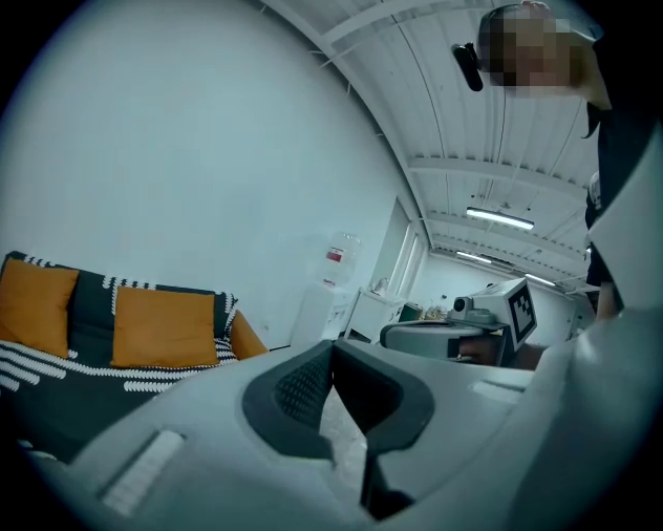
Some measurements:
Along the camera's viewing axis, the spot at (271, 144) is 83.6 centimeters out.
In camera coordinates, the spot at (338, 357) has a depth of 9.4 centimeters.
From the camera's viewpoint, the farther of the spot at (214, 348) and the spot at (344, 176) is the spot at (344, 176).
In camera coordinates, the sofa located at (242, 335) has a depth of 75.1 centimeters.
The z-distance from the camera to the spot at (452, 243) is 388.4 centimeters.
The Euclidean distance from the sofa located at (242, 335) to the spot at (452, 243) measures 514.8 centimeters.
